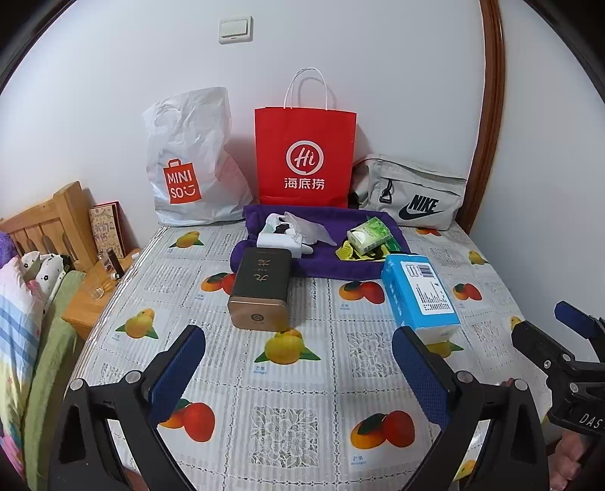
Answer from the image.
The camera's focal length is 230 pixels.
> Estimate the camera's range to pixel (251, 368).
28.4 centimetres
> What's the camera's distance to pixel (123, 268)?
66.2 centimetres
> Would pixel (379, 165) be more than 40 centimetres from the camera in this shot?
Yes
